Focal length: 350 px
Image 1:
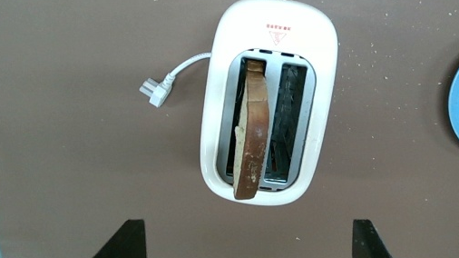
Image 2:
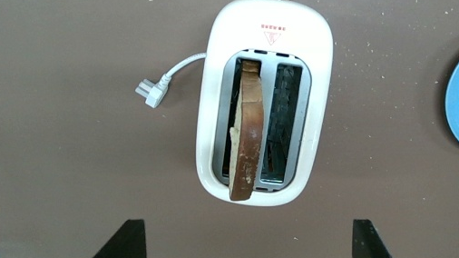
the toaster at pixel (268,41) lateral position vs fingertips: Right: 0.6cm
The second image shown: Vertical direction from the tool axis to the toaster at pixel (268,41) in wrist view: Up
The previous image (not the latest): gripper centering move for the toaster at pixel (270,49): Right: 0.8cm; up: 8.9cm
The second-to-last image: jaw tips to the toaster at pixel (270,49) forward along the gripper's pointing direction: 19.1cm
